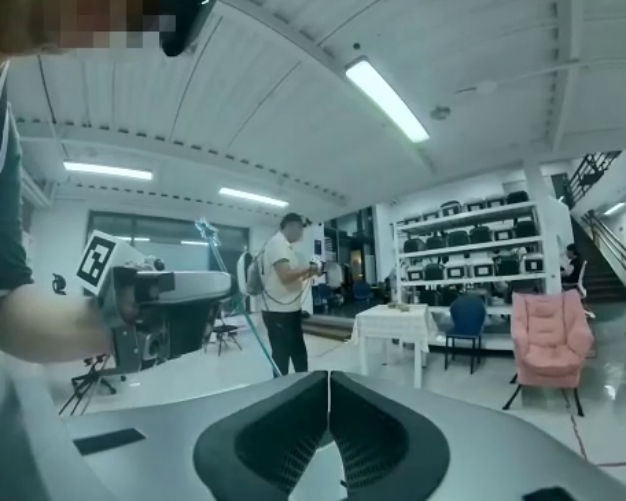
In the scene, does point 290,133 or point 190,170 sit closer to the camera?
point 290,133

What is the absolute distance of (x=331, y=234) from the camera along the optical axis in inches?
258.96

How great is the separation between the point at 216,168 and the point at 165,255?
250.3 centimetres

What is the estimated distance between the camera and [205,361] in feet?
8.92

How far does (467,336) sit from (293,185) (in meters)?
3.41

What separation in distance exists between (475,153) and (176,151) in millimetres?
4187

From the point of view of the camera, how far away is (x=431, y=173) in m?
3.05

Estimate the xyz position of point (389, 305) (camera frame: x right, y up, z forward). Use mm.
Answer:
(873, -629, 2234)

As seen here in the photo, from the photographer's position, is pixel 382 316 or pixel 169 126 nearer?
pixel 382 316

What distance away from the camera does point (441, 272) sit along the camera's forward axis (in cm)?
248.5

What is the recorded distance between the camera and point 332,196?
13.855ft

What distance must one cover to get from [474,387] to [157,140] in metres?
4.46

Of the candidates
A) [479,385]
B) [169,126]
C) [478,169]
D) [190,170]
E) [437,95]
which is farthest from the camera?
[190,170]

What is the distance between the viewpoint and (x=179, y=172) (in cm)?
306.6

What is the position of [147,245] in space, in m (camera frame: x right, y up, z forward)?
(-3.435, 0.171, 3.788)

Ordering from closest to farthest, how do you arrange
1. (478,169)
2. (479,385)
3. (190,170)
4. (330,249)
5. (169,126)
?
(479,385)
(169,126)
(478,169)
(190,170)
(330,249)

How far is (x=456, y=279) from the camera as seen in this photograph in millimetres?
2309

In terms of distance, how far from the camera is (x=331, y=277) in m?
6.16

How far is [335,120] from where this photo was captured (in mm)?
2225

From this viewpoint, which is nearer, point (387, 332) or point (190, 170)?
point (387, 332)

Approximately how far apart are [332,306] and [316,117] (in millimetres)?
5105

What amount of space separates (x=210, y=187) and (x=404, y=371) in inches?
167.87

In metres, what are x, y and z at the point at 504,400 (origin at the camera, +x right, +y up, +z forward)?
(1.546, -1.205, 1.029)
